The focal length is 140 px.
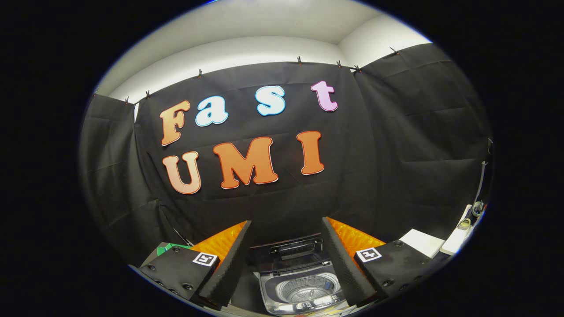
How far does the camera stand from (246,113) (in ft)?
2.979

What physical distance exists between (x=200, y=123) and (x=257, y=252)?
966 mm

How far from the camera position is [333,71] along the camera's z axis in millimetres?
1005

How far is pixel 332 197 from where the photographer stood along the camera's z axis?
101.3 cm

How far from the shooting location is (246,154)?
0.911 m

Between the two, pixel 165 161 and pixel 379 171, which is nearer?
pixel 165 161

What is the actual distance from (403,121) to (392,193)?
658 mm

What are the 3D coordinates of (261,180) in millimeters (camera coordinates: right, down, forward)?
(-155, 118, 934)

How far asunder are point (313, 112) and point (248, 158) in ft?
1.933

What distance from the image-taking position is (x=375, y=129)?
0.998 meters

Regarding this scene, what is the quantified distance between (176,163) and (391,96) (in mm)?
1809

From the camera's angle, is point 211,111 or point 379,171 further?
point 379,171

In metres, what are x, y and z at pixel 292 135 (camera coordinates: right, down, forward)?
(0.048, -0.224, 0.949)

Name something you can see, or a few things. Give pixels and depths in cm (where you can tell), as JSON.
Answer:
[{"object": "small grey top-loading washing machine", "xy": [304, 286]}, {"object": "black cloth wall", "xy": [396, 154], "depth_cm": 87.1}, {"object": "white ceiling", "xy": [262, 21]}]

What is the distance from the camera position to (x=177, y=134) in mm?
832

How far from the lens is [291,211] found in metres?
0.984

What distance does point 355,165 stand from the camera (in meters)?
1.014
